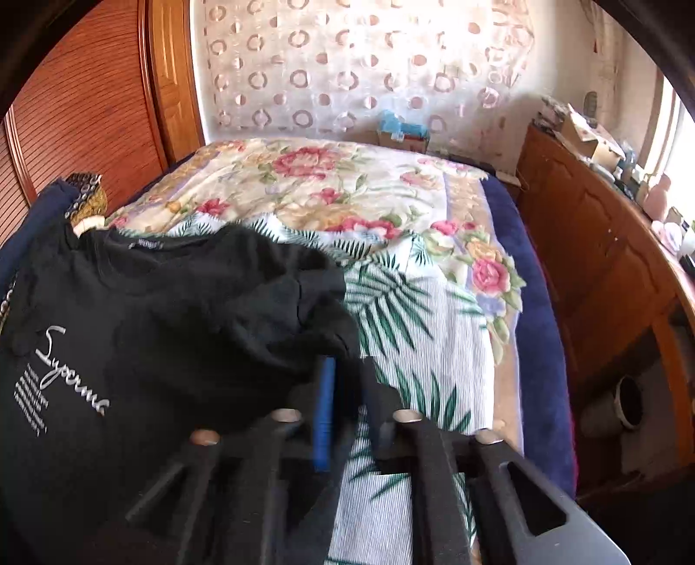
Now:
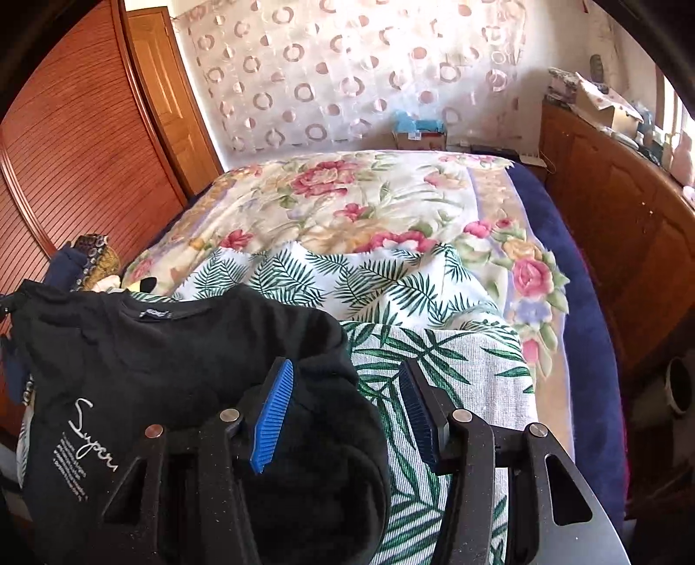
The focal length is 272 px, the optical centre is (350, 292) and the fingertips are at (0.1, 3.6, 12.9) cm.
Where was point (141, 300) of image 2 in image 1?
[129, 236]
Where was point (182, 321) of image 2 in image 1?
[174, 250]
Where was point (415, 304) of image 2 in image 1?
[380, 275]
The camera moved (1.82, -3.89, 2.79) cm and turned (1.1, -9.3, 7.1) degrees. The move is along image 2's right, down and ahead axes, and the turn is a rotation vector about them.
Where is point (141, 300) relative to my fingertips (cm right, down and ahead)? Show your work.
Match in image 1: (129, 236)
Lens distortion: too large to triangulate
Depth by eye ≈ 24.0 cm
Right of the camera ≈ -23.8 cm
Down from the camera ≈ 0.9 cm
From the fingertips = (right, down, depth) - fingertips = (-23.8, 0.9, 24.0) - (0.1, 3.6, 12.9) = (-23.9, -2.7, 11.1) cm
Would closing now pinch that exact spot? no
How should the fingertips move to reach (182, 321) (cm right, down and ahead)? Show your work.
Match in image 1: (174, 250)
Lens distortion: too large to triangulate
Depth by eye ≈ 19.3 cm
Right of the camera ≈ -14.0 cm
Down from the camera ≈ 2.4 cm
From the fingertips = (right, down, depth) - fingertips = (-14.0, 2.4, 19.3) - (0.1, 3.6, 12.9) = (-14.1, -1.2, 6.4) cm
Would closing now pinch that exact spot? no
